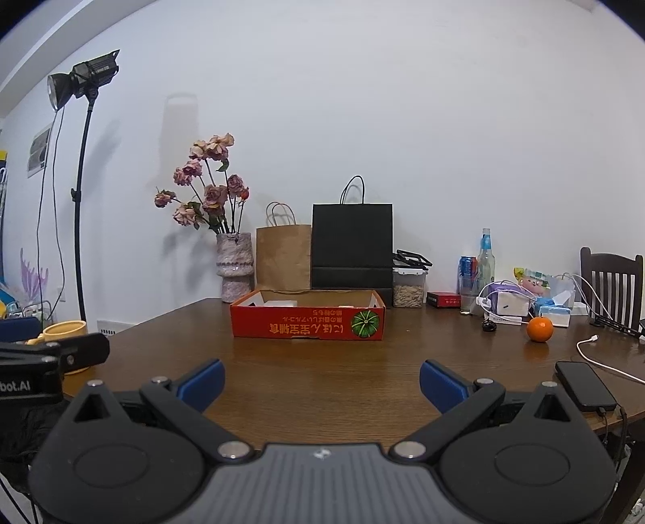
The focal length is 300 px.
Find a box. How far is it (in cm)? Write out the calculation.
Pixel: (325, 315)
Opposite edges: (230, 314), (384, 315)
Span in the image = √((384 − 230)² + (315 − 314)²) = 154 px
Real span ≈ 32.9 cm
Depth = focal length × real span ÷ span in the image = 300 × 32.9 ÷ 154 = 64.1 cm
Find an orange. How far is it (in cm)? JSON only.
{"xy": [540, 328], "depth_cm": 53.6}
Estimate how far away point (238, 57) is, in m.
0.98
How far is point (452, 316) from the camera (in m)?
0.80
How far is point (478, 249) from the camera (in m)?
0.97
